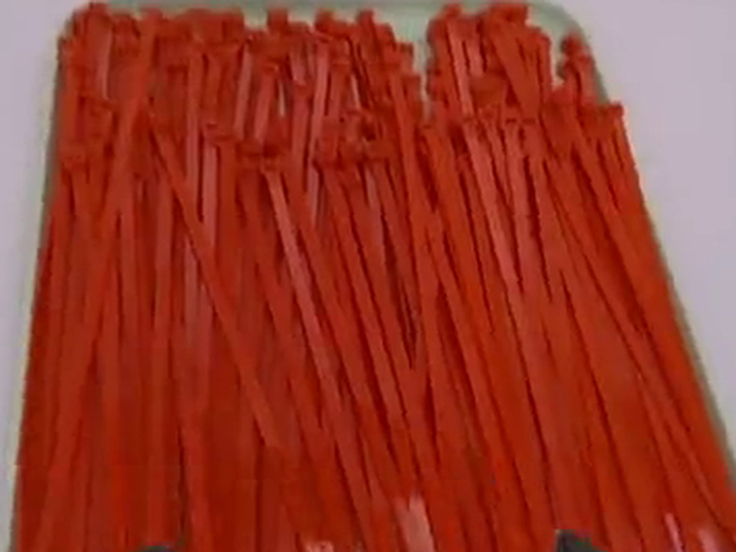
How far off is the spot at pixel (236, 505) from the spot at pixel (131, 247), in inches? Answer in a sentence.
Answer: My estimate is 4.4 inches.
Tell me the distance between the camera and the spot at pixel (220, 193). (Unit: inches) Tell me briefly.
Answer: 13.5 inches or so.
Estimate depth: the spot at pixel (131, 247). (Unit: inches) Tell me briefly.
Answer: 12.6 inches or so.
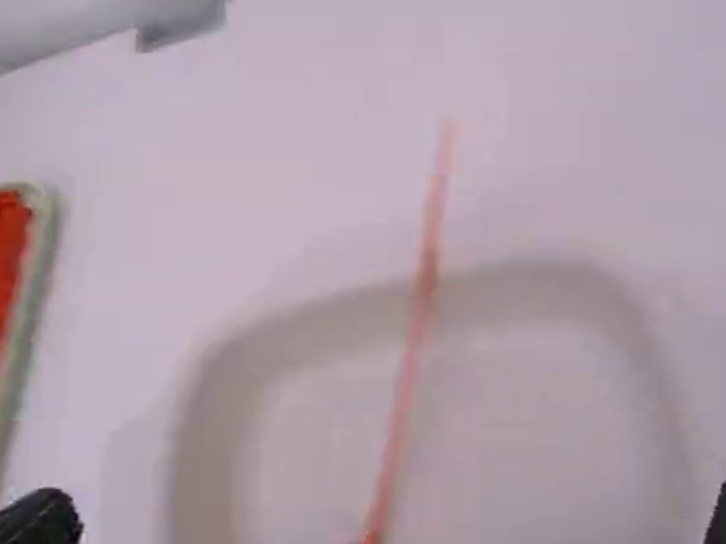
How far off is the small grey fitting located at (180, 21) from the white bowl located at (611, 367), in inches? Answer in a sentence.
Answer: My estimate is 14.8 inches.
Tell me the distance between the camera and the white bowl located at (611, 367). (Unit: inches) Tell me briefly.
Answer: 10.1 inches or so.
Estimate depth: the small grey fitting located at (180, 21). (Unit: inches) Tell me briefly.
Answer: 19.3 inches or so.
